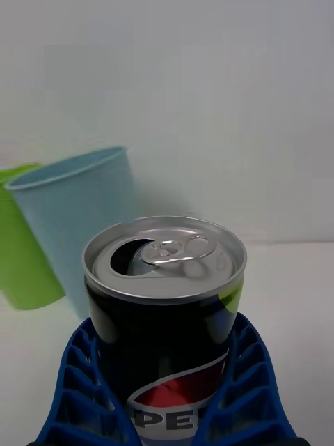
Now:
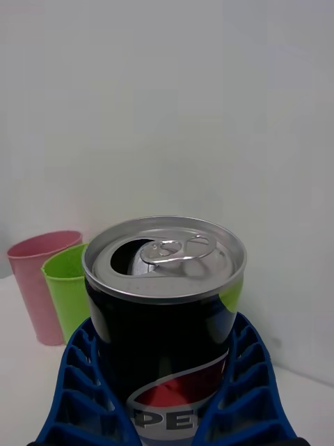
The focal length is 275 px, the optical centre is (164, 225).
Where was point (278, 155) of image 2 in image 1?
[160, 27]
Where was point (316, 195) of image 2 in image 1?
[201, 60]
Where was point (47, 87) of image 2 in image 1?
out of view
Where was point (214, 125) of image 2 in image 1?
[95, 10]
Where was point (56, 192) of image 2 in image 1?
out of view
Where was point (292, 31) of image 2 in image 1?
out of view
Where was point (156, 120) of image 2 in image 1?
[36, 19]
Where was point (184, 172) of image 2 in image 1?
[79, 73]
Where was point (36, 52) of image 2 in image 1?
out of view
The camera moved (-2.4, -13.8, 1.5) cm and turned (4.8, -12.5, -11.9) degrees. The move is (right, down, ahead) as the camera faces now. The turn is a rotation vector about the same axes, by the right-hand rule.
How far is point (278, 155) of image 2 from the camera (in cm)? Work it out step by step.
Match in image 1: (160, 27)
Lens distortion: small
With the camera's turn undone = (160, 27) rotated by (-4.8, 12.5, 11.9) degrees = (257, 63)
Disparity in y = 63 − 155 = -92 px
Pixels from centre = 63 − 225 = -162 px
Depth = (focal length × move down − pixels from centre × move ahead) / disparity = (275 × (-13.8) − (-162) × 1.5) / (-92) = (-3795 − (-243)) / (-92) = -3552 / (-92) = 38.6 cm
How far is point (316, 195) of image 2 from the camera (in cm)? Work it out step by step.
Match in image 1: (201, 60)
Lens distortion: small
With the camera's turn undone = (201, 60) rotated by (-4.8, 12.5, 11.9) degrees = (294, 97)
Disparity in y = 97 − 195 = -98 px
Pixels from centre = 97 − 225 = -128 px
Depth = (focal length × move down − pixels from centre × move ahead) / disparity = (275 × (-13.8) − (-128) × 1.5) / (-98) = (-3795 − (-192)) / (-98) = -3603 / (-98) = 36.8 cm
